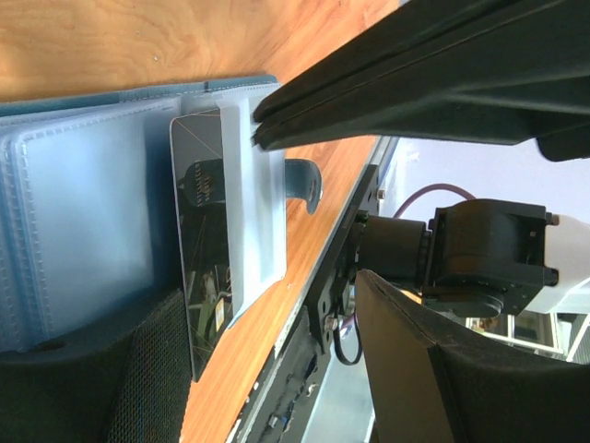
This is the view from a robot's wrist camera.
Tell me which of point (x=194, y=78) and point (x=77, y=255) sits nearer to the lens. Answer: Point (x=77, y=255).
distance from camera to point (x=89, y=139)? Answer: 83 mm.
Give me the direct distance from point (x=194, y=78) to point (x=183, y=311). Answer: 79 mm.
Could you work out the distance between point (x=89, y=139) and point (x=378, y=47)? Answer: 62 mm.
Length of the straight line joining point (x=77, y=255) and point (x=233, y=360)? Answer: 125 mm.
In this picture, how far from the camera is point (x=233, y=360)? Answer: 193 mm.
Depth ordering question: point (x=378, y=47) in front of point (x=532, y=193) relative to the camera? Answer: Yes.
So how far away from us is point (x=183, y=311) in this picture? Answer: 121 mm.
